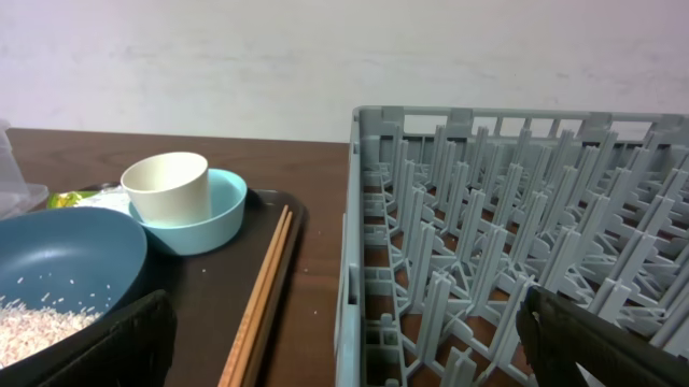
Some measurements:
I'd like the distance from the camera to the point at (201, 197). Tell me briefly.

The depth of the point at (201, 197) is 33.3 centimeters.

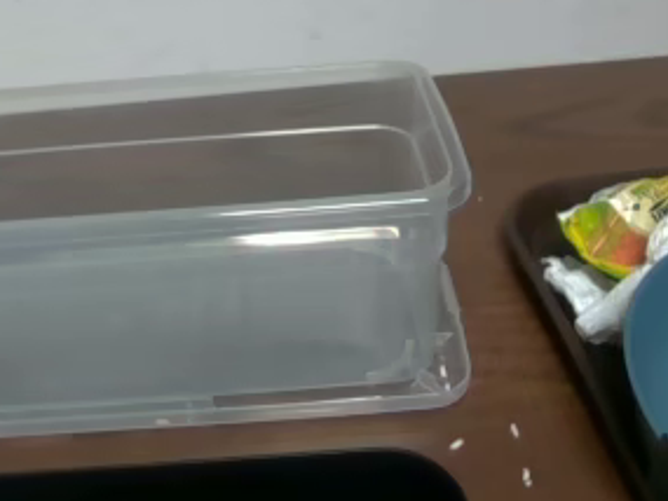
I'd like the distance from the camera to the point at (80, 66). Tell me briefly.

The depth of the point at (80, 66) is 58.2 centimeters.

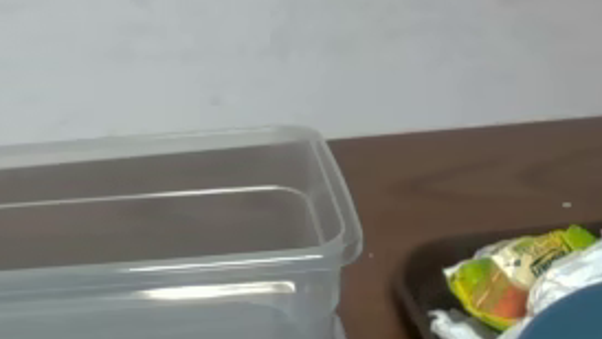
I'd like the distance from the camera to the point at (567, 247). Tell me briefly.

The depth of the point at (567, 247) is 40.8 centimeters.

